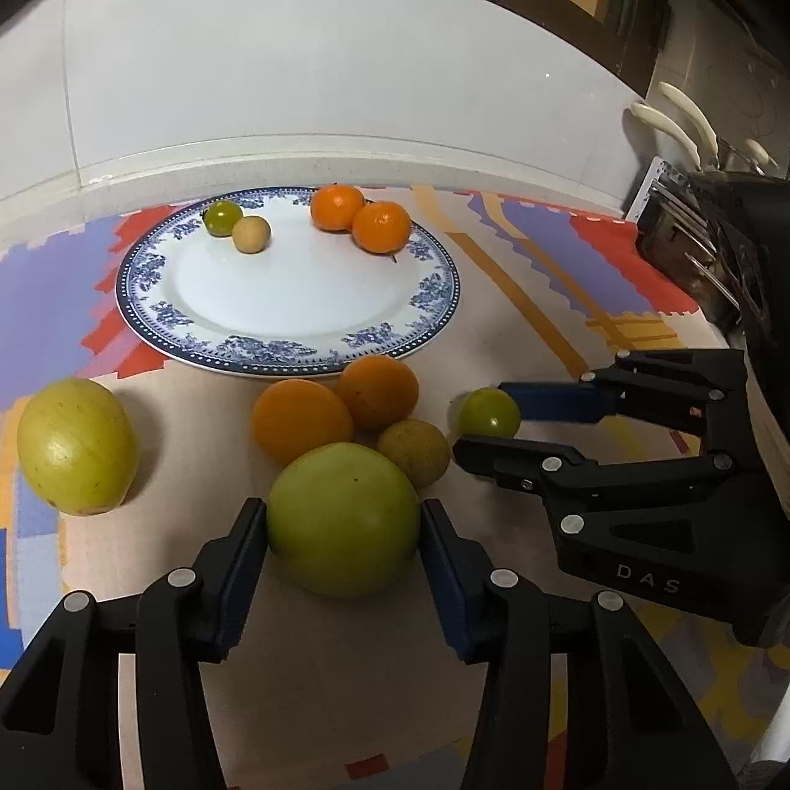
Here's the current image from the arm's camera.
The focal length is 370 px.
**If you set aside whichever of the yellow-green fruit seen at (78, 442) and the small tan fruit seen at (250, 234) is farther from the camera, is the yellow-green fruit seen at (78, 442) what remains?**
yes

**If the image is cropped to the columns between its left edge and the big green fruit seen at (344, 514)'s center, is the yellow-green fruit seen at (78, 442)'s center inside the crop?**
yes

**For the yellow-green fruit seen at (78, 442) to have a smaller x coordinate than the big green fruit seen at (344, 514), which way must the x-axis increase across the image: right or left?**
right

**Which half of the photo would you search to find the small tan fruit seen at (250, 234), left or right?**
left

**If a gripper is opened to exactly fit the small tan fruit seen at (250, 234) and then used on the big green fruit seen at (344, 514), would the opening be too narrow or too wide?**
too narrow

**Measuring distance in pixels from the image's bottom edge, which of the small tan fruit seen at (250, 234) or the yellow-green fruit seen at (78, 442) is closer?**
the yellow-green fruit

